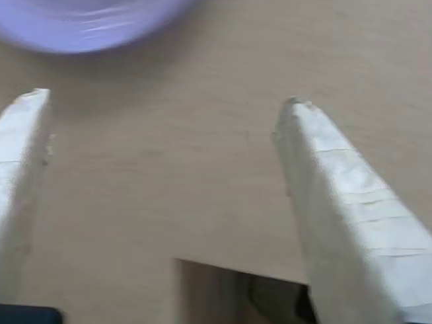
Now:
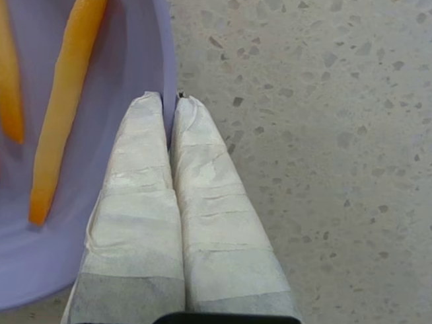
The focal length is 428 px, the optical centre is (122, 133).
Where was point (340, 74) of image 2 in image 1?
out of view
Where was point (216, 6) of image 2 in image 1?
out of view
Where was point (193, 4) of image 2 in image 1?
out of view
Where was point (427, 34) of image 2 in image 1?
out of view
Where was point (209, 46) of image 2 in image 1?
out of view
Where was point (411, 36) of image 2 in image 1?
out of view
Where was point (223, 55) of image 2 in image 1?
out of view
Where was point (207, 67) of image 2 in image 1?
out of view
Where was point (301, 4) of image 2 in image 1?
out of view
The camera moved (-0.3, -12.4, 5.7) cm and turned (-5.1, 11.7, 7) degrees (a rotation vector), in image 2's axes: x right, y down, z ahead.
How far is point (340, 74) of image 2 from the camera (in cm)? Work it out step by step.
In image 1: out of view, so can't triangulate
Estimated depth ≈ 13.0 cm
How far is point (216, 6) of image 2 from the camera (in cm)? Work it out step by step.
In image 1: out of view, so can't triangulate
Estimated depth ≈ 12.6 cm
